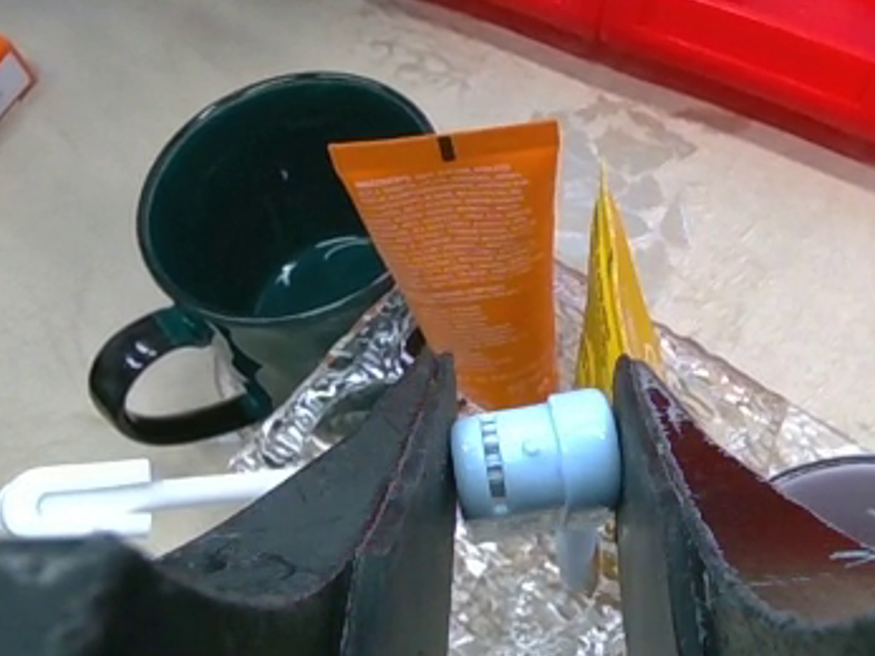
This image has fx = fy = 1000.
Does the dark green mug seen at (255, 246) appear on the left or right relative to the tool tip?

left

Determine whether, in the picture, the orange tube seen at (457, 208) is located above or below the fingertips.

above

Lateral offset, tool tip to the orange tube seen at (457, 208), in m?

left: 0.018

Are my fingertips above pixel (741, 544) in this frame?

yes

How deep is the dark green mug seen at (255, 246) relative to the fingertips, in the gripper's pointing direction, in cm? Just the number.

13.7

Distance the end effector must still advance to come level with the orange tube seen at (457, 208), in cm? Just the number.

6.1

